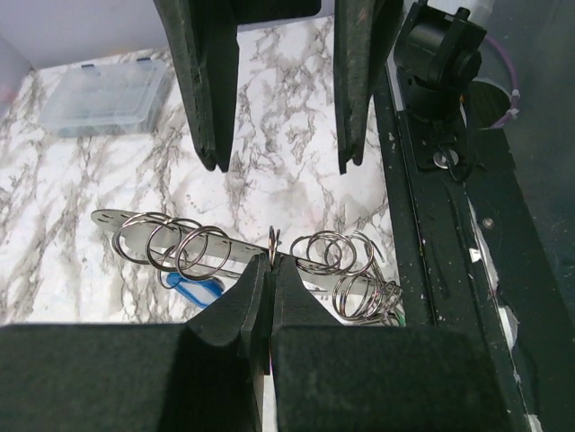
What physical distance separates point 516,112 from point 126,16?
69.7cm

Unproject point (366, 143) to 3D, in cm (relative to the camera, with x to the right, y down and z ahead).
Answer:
(10.5, -10.6, 48.8)

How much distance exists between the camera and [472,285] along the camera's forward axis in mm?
375

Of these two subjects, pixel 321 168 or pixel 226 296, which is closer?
pixel 226 296

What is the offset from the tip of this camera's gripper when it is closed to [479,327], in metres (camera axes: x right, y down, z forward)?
(0.199, 0.090, 0.207)

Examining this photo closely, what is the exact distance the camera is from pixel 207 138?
11.2 cm

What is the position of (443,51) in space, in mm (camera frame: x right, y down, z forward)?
(158, -174, 362)

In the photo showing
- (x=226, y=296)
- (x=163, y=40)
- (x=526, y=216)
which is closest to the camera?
(x=226, y=296)

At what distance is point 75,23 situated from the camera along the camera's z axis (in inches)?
27.08

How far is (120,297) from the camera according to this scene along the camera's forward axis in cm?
44.7

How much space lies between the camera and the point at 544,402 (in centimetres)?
31.3

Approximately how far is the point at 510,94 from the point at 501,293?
287 mm

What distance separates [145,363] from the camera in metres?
0.031

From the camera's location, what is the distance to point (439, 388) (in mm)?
30

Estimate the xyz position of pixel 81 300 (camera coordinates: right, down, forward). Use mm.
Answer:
(-274, 104, 456)

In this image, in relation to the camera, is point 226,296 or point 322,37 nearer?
point 226,296

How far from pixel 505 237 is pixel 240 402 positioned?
1.348 ft

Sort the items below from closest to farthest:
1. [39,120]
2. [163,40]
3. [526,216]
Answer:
[526,216]
[39,120]
[163,40]

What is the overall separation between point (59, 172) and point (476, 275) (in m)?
0.636

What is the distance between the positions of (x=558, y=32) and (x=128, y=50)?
0.776m

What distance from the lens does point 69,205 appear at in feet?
1.774

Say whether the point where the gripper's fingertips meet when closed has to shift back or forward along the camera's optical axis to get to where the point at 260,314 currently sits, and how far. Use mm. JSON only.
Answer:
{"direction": "back", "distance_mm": 63}

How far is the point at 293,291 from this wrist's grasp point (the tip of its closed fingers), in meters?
0.050

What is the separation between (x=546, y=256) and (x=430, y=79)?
0.747ft

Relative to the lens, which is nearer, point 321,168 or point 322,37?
point 321,168

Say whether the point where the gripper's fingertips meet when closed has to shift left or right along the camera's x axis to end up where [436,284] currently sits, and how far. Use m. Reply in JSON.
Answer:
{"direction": "right", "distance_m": 0.165}

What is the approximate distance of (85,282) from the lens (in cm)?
46.8
